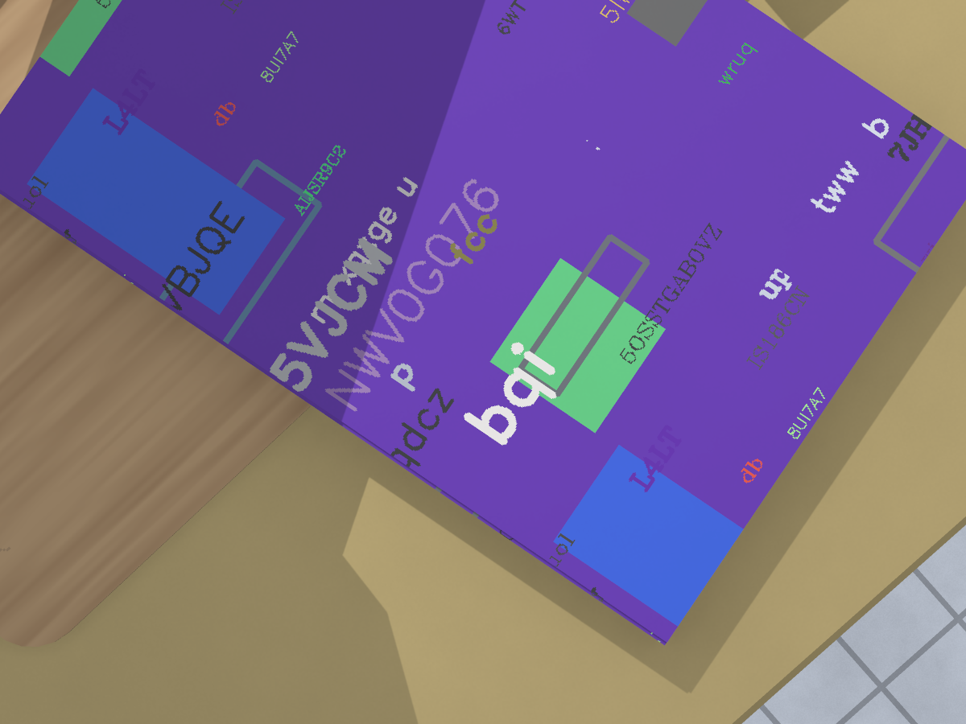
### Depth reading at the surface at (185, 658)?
32.3 in.

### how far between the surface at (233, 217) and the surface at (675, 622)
6.3 in.

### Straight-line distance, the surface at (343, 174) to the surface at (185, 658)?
5.5 in.

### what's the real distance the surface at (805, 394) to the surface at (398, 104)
5.3 in.

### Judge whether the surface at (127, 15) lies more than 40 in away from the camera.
No.

